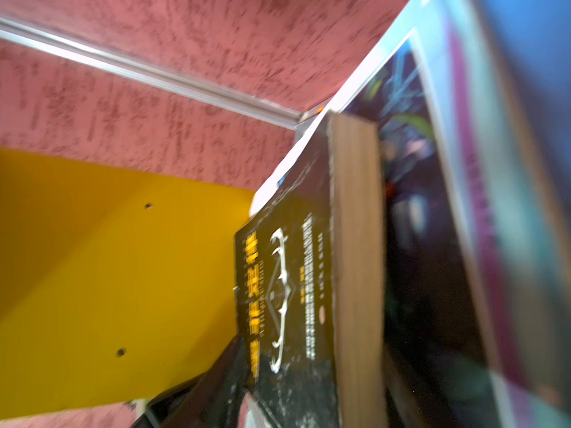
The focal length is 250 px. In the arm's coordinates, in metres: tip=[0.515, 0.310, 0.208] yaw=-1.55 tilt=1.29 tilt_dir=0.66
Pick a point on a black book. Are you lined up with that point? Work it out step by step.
Black book: pixel (311, 243)
Spot straight below the gripper: (310, 351)
Offset right in the image: about 0.009 m
Offset up in the image: about 0.038 m
Image right, in the arm's axes = (cos(yaw), sin(yaw)) = (cos(-1.55), sin(-1.55)) = (0.021, -1.000)
Image up, in the arm's axes = (-sin(yaw), cos(yaw)) = (1.000, 0.021)
Move = offset right * image right + offset up * image up = 0.009 * (0.021, -1.000) + 0.038 * (1.000, 0.021) = (0.038, -0.008) m
Target = tip + move = (0.515, 0.310) + (0.038, -0.008) = (0.553, 0.302) m
Length of the move = sqrt(0.038^2 + (-0.008)^2) = 0.039 m
Lined up (within 0.02 m)? 0.039 >= 0.02, so no
